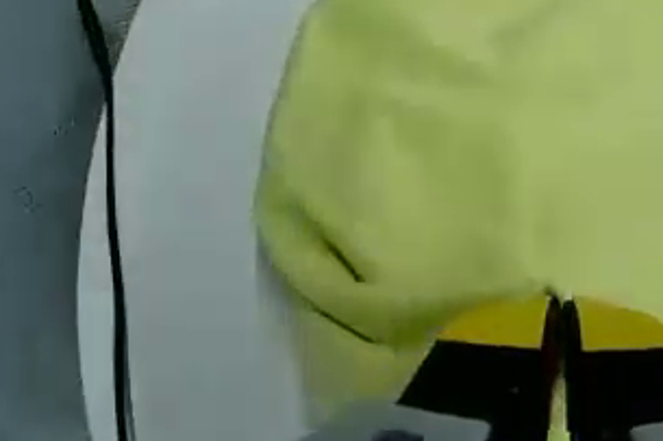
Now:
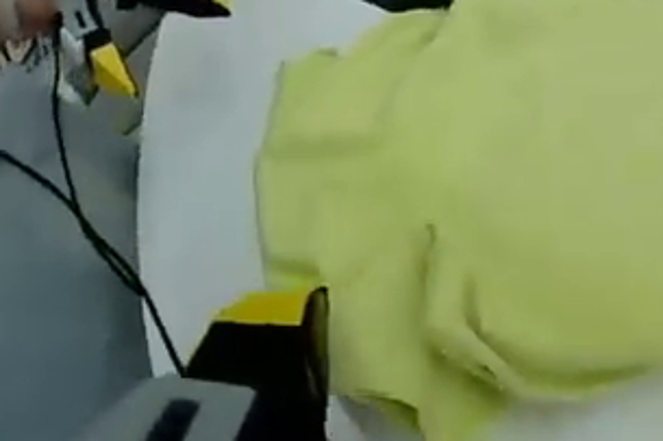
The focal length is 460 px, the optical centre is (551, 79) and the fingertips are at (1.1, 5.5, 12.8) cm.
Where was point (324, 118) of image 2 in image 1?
[432, 1]
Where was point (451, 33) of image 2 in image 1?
out of view
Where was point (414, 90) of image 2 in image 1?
[563, 37]
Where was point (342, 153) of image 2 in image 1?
[434, 66]
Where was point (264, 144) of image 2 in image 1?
out of view
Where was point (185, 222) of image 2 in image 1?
[195, 31]
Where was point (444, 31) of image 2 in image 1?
out of view
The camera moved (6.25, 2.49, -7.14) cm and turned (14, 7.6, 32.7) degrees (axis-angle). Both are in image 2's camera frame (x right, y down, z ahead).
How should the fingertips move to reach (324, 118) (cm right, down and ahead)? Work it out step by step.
Same point in image 1: (432, 1)
Lens distortion: large, but it has little effect on this depth
With the camera's turn undone = (432, 1) rotated by (-14, -7.6, -32.7) degrees = (373, 206)
Disparity in y = 206 − 118 = 88 px
Pixels from centre = 206 − 79 = 127 px
Depth = (focal length × move down − pixels from centre × move ahead) / disparity = (460 × 2.49 − 127 × (-7.14)) / 88 = (1145.4 − (-906.78)) / 88 = 2052.18 / 88 = 23.3 cm
Right of the camera ≈ -12.6 cm
Down from the camera ≈ 2.2 cm
Offset = (right, down, depth) − fingertips = (-12.6, 2.2, 23.3) − (1.1, 5.5, 12.8) = (-13.7, -3.3, 10.5) cm
Between the fingers? no
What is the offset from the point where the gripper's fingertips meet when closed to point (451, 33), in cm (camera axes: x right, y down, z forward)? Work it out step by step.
Same point in image 1: out of view, so can't triangulate
Estimated depth ≈ 28.1 cm
Right of the camera ≈ -6.3 cm
Down from the camera ≈ -2.8 cm
Offset = (right, down, depth) − fingertips = (-6.3, -2.8, 28.1) − (1.1, 5.5, 12.8) = (-7.4, -8.3, 15.3) cm
Between the fingers? no
